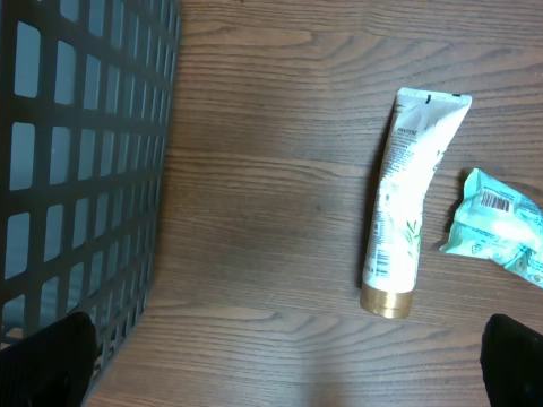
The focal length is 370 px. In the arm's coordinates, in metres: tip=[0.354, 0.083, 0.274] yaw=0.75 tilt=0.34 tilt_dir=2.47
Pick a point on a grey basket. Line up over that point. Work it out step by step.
Grey basket: pixel (49, 129)
Spot straight below the gripper: (296, 206)
Error right in the image ~ -0.101 m
Error up in the image ~ 0.057 m
Image right, in the arm's axes = (cos(yaw), sin(yaw)) = (cos(0.75), sin(0.75)) = (0.732, 0.682)
Image up, in the arm's axes = (-sin(yaw), cos(yaw)) = (-0.682, 0.732)
Move = error right * image right + error up * image up = -0.101 * (0.732, 0.682) + 0.057 * (-0.682, 0.732) = (-0.113, -0.027) m
Goal = tip + move = (0.354, 0.083) + (-0.113, -0.027) = (0.241, 0.056) m
Distance to move = sqrt((-0.113)**2 + (-0.027)**2) = 0.116 m
Lined up before moving (within 0.02 m)? 0.116 >= 0.02, so no
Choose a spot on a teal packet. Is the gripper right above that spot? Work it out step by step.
Teal packet: pixel (511, 233)
Spot straight below the gripper: (296, 206)
Error right in the image ~ 0.190 m
Error up in the image ~ -0.016 m
Image right, in the arm's axes = (cos(yaw), sin(yaw)) = (cos(0.75), sin(0.75)) = (0.732, 0.682)
Image up, in the arm's axes = (-sin(yaw), cos(yaw)) = (-0.682, 0.732)
Move = error right * image right + error up * image up = 0.190 * (0.732, 0.682) + (-0.016) * (-0.682, 0.732) = (0.150, 0.118) m
Goal = tip + move = (0.354, 0.083) + (0.150, 0.118) = (0.504, 0.201) m
Distance to move = sqrt(0.150**2 + 0.118**2) = 0.191 m
Lined up (within 0.02 m)? 0.191 >= 0.02, so no
